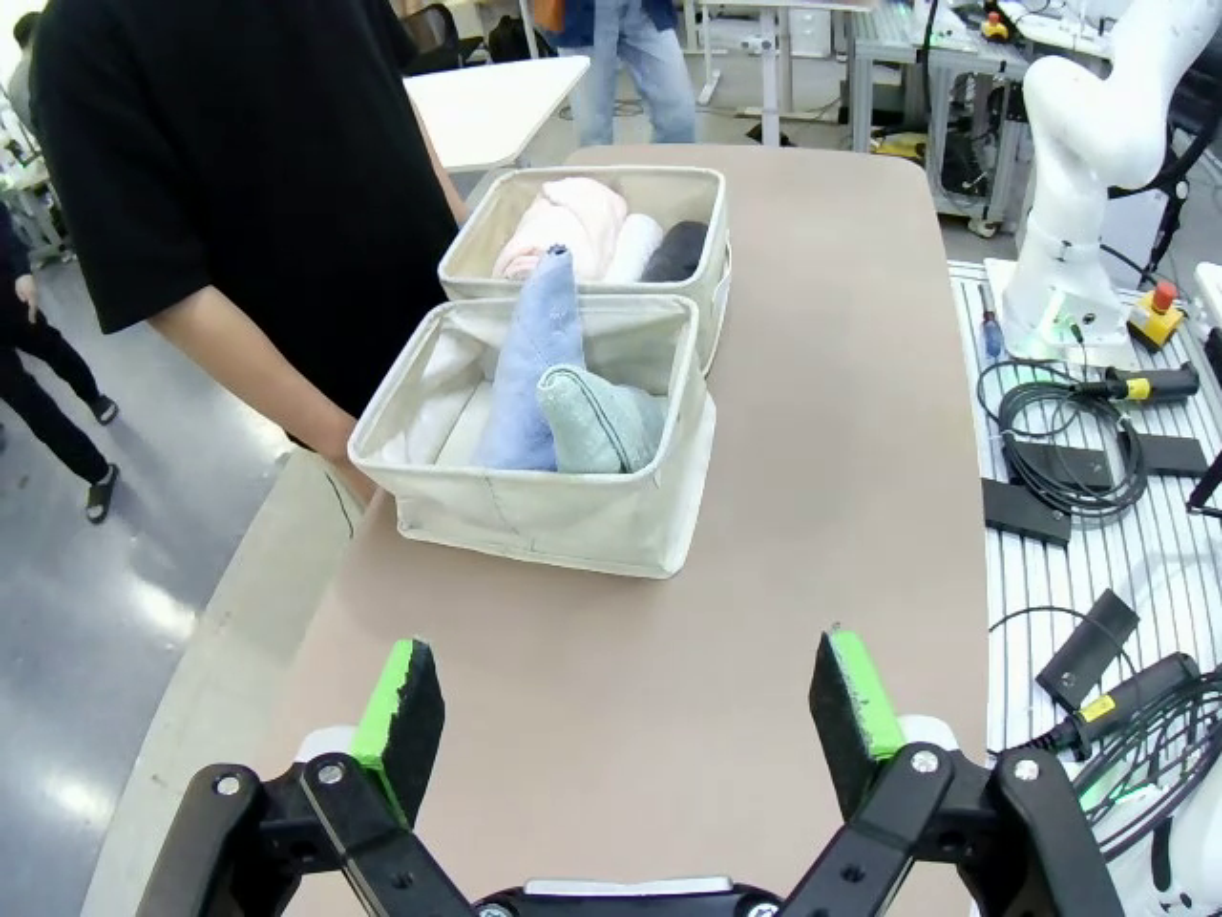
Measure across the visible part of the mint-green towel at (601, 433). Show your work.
Physical size ≈ 7.1 cm
Opposite edges: (601, 377), (601, 472)
Apparent size = 472 − 377 = 95 px
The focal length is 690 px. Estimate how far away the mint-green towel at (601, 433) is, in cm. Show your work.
Depth = focal length × physical size / apparent size = 690 × 7.1 / 95 = 51.6 cm
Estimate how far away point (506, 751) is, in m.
0.51
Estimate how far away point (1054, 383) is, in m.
0.82
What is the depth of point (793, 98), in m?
3.11
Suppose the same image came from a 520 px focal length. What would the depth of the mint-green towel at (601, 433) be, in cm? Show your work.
Depth = focal length × physical size / apparent size = 520 × 7.1 / 95 = 38.9 cm
